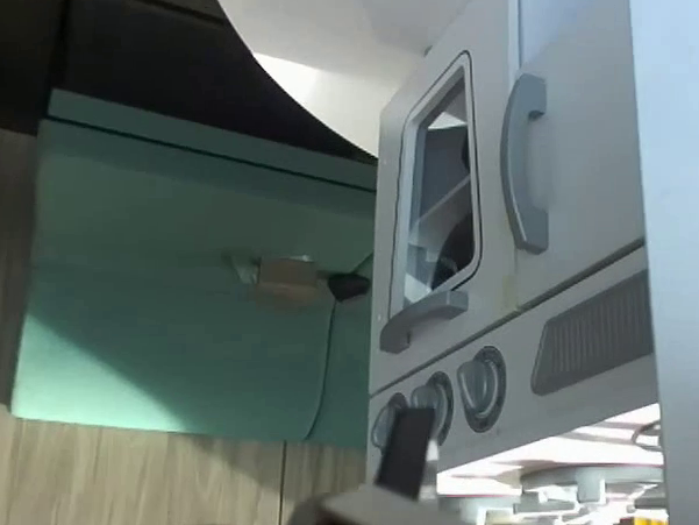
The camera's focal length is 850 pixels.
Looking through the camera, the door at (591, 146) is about 0.49 m away.
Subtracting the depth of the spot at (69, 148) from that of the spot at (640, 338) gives -1.50 m.
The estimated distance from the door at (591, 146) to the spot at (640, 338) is 0.13 m.
